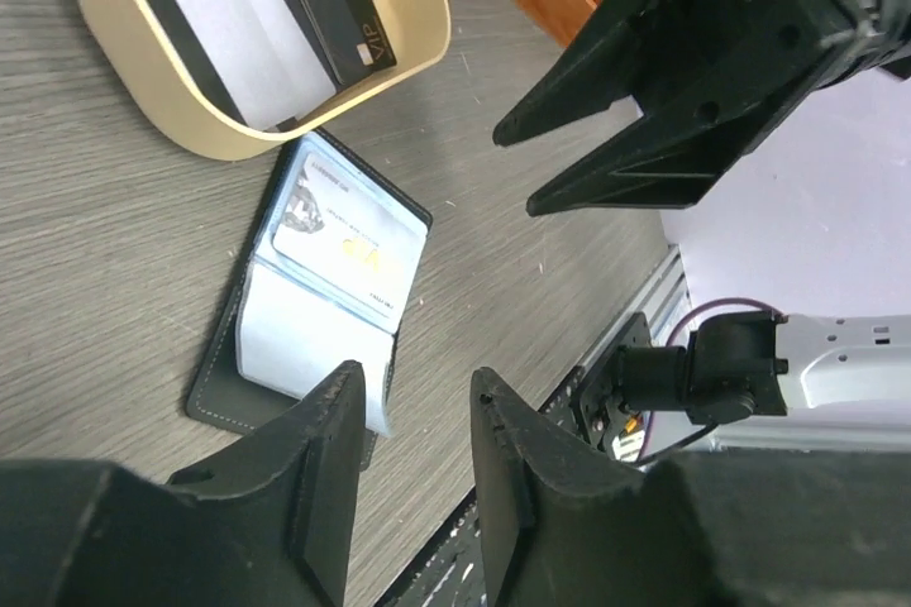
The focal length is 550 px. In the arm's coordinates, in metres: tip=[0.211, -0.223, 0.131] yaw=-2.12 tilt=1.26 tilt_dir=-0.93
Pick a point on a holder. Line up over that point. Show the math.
Holder: at (248, 390)
Spot straight below the gripper: (202, 389)
Error right in the image ~ 0.021 m
Error up in the image ~ 0.001 m
Image right, in the arm's axes = (cos(yaw), sin(yaw)) = (cos(-2.12), sin(-2.12)) = (-0.522, -0.853)
Image up, in the arm's axes = (-sin(yaw), cos(yaw)) = (0.853, -0.522)
Move = error right * image right + error up * image up = 0.021 * (-0.522, -0.853) + 0.001 * (0.853, -0.522) = (-0.010, -0.018) m
New position = tip + move = (0.211, -0.223) + (-0.010, -0.018) = (0.201, -0.241) m
Length of the move = sqrt((-0.010)**2 + (-0.018)**2) = 0.021 m
Lined up before the move (within 0.02 m)? 0.021 >= 0.02, so no
